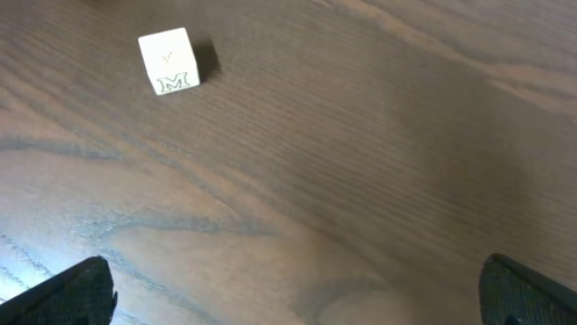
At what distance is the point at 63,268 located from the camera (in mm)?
224

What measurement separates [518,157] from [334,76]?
0.154 meters

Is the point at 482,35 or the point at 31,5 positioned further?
the point at 482,35

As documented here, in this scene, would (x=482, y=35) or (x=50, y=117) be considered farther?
(x=482, y=35)

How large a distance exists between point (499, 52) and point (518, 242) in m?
0.155

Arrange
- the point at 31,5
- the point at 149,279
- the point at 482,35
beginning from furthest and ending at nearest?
the point at 482,35 → the point at 31,5 → the point at 149,279

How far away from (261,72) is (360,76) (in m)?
0.075

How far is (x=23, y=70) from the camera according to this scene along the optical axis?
24.9 cm

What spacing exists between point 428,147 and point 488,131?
0.053m

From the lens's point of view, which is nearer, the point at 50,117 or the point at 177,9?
the point at 50,117

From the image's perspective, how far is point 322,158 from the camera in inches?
10.37

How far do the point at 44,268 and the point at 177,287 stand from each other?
7.7 centimetres

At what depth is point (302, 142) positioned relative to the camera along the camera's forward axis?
0.867 ft

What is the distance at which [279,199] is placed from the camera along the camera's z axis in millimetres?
252

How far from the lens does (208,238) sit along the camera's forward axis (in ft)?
0.787

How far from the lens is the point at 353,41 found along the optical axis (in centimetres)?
29.1

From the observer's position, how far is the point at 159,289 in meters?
0.229

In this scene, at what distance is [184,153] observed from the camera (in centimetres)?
25.1

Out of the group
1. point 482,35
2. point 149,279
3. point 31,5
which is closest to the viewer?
point 149,279

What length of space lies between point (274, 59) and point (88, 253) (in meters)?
0.178

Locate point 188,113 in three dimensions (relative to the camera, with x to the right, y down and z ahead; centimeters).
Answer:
(-6.8, -3.4, 25.8)

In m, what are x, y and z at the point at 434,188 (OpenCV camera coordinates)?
(0.105, 0.018, 0.270)

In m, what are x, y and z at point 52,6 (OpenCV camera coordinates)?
(-0.168, -0.112, 0.263)
